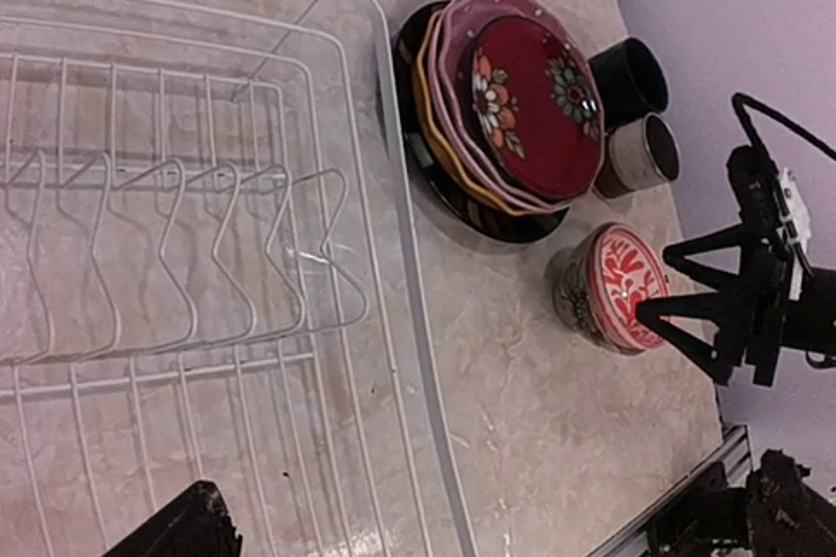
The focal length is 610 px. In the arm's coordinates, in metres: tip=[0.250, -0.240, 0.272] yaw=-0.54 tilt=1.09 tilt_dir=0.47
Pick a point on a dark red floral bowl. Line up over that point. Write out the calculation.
Dark red floral bowl: pixel (535, 101)
Where the gripper would land: (126, 453)
Offset right in the image: about 0.266 m
Offset up in the image: about 0.292 m
Image right, in the arm's axes = (cos(yaw), sin(yaw)) = (cos(-0.54), sin(-0.54)) = (0.858, -0.514)
Image up, in the arm's axes = (-sin(yaw), cos(yaw)) = (0.514, 0.858)
Move = offset right * image right + offset up * image up = 0.266 * (0.858, -0.514) + 0.292 * (0.514, 0.858) = (0.378, 0.114) m
Goal = tip + move = (0.250, -0.240) + (0.378, 0.114) = (0.628, -0.126) m
Length of the move = sqrt(0.378^2 + 0.114^2) = 0.395 m
Lined up before the move (within 0.02 m)? 0.395 >= 0.02, so no
